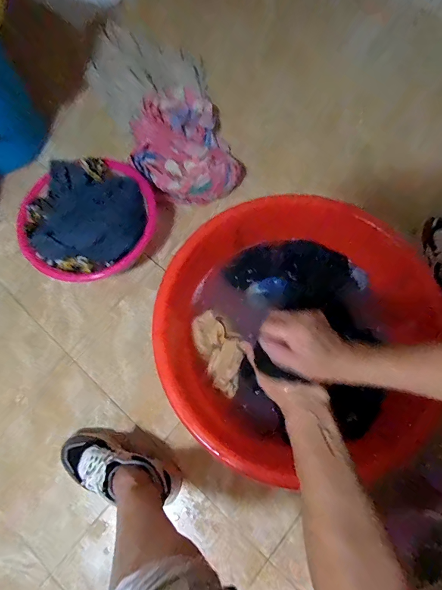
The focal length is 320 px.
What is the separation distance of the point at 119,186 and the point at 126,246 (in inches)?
5.46

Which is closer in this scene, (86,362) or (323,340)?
(323,340)

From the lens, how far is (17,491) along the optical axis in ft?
2.13

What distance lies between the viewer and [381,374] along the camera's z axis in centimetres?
36.4

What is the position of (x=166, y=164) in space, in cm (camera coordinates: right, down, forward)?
(-12.9, -31.0, 75.8)

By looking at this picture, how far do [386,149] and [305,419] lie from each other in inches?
33.76

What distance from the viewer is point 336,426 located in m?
0.37

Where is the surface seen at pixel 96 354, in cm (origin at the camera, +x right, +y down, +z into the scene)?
(-29.1, 13.8, 74.7)

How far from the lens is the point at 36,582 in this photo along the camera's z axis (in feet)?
1.99

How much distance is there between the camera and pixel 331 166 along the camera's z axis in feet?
3.33

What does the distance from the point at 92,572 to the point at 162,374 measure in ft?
1.41

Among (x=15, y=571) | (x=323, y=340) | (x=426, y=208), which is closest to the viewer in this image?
(x=323, y=340)

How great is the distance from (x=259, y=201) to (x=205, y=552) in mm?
688

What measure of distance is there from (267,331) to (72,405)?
1.761 ft

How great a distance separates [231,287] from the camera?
724 mm

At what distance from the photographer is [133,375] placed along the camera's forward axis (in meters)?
0.72

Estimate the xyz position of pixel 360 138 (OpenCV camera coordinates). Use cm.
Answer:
(40.2, -44.9, 91.8)

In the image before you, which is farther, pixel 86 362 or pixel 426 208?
pixel 426 208

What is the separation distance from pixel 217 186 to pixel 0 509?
83.4 centimetres

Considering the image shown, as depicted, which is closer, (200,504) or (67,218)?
(200,504)

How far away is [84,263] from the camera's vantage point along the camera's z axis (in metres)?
0.71

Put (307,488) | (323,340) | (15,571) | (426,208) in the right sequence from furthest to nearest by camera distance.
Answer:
(426,208) → (15,571) → (323,340) → (307,488)

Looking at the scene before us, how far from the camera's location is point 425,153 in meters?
0.86
